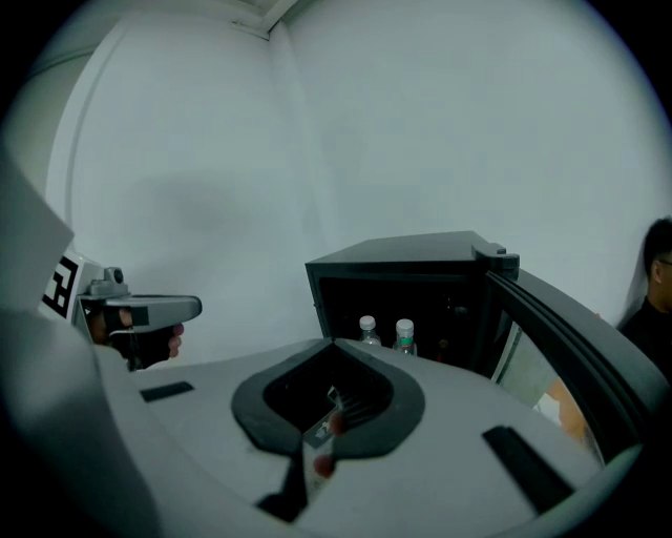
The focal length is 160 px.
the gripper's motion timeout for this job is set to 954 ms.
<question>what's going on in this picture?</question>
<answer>a fisheye view from a gripper shows an open dark mini fridge with bottles inside, in front of a plain pale wall, with a person partly visible at the right edge.</answer>
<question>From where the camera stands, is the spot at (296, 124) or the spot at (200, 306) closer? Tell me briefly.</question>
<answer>Looks like the spot at (200, 306).</answer>
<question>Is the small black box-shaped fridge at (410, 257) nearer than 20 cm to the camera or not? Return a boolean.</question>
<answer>false</answer>
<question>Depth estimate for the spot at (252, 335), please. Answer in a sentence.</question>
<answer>Its depth is about 58.3 cm.</answer>
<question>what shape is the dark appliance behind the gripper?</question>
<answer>it's boxy, like a small cube with flat sides.</answer>
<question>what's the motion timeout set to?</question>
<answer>954 ms</answer>
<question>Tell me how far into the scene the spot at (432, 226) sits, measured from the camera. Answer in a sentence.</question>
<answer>Its depth is about 47.5 cm.</answer>
